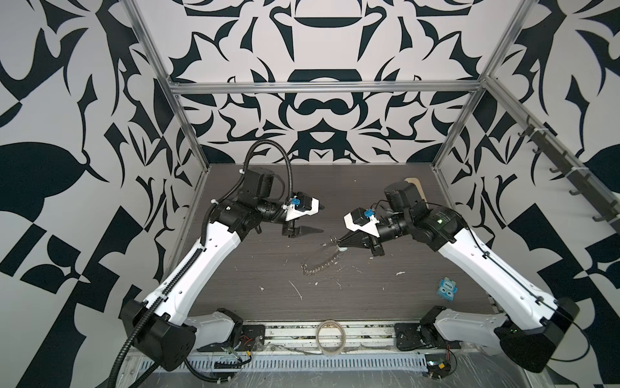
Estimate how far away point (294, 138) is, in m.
1.157
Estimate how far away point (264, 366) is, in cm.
71.1
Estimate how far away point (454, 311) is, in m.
0.634
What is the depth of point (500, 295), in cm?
43.1
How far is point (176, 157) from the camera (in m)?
1.038
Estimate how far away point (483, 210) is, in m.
0.947
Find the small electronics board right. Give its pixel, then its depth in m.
(434, 362), 0.734 m
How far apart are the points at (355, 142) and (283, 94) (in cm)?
40.8
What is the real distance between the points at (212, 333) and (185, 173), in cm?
74.6
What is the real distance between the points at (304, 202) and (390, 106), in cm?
73.5
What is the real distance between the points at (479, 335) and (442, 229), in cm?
25.9
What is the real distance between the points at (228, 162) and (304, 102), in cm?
52.2
